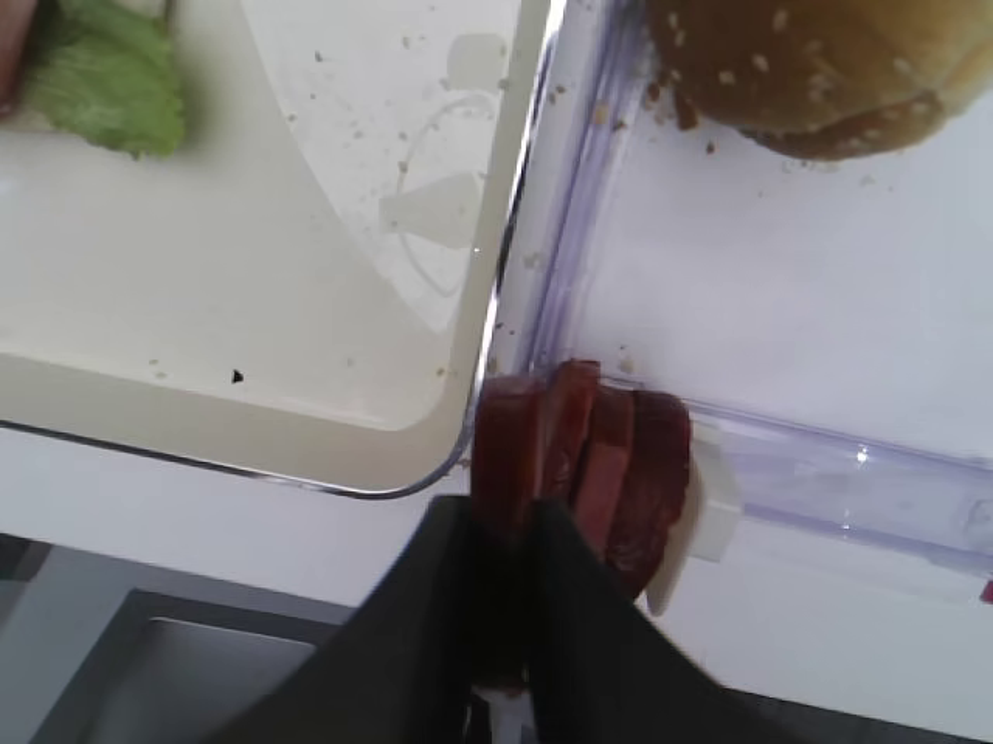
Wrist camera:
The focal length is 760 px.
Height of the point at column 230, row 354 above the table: 0 mm
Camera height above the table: 217 mm
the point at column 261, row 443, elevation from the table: 16 mm
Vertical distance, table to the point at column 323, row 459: 17 mm
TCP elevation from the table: 117 mm
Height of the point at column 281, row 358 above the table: 0 mm
